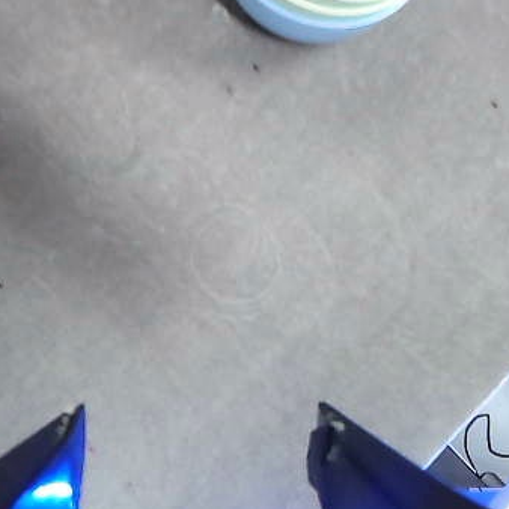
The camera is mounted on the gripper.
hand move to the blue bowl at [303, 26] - right: 7 cm, then up: 8 cm, then forward: 35 cm
